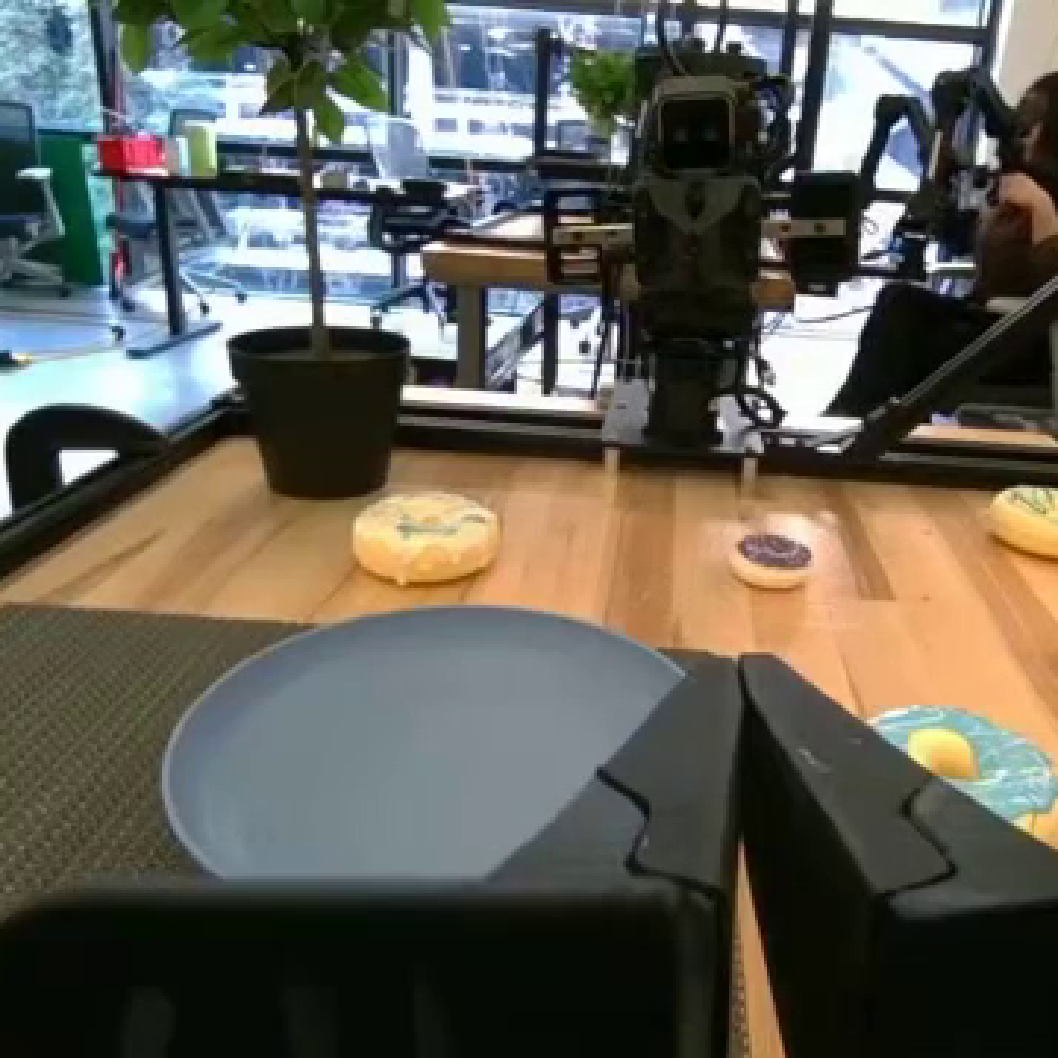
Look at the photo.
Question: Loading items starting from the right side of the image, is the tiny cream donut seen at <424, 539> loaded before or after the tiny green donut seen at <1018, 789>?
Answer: after

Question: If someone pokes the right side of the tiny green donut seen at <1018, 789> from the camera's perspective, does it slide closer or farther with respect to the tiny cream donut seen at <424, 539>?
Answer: closer

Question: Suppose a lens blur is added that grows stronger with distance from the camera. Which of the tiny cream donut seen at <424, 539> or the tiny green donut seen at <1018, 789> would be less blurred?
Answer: the tiny green donut

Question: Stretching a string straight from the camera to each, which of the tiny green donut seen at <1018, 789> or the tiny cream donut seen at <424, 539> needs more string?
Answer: the tiny cream donut

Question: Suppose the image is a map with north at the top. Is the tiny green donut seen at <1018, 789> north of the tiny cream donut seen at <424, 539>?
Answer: no

